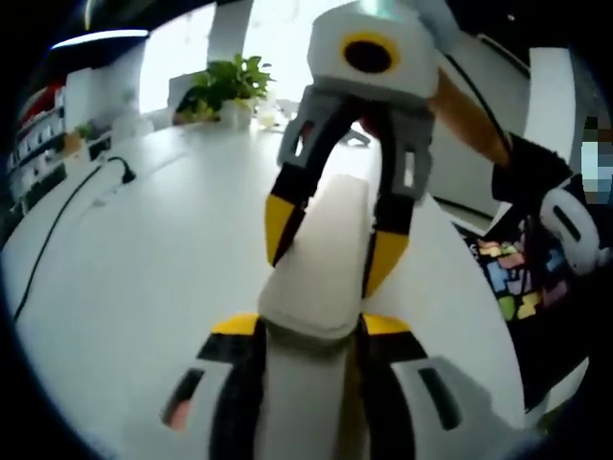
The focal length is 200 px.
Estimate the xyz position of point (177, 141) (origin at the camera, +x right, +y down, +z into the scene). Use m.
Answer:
(-0.466, -0.292, 0.533)

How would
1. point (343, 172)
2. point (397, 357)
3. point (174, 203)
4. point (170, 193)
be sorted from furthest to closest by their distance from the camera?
point (343, 172) > point (170, 193) > point (174, 203) > point (397, 357)

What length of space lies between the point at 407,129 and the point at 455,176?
278.3 centimetres

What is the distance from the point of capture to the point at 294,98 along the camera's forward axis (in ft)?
6.722

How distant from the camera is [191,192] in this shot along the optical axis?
250 mm

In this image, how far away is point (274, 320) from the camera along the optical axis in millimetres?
92

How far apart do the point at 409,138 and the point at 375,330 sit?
0.370 feet

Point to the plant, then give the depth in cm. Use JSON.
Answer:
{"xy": [222, 81], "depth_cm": 63.9}

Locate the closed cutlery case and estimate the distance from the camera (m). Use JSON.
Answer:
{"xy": [316, 259], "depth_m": 0.129}

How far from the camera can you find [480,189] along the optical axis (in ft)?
6.756

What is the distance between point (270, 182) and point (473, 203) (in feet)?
10.047

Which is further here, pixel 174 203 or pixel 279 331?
pixel 174 203

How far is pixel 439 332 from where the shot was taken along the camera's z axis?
12.0 cm

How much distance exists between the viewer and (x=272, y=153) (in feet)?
1.434

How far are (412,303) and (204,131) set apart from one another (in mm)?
882

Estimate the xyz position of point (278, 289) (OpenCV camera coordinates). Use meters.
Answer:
(-0.019, 0.036, 0.107)

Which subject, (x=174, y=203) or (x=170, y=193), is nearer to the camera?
(x=174, y=203)

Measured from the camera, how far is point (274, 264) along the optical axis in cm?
13.7

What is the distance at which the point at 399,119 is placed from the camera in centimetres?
10.7
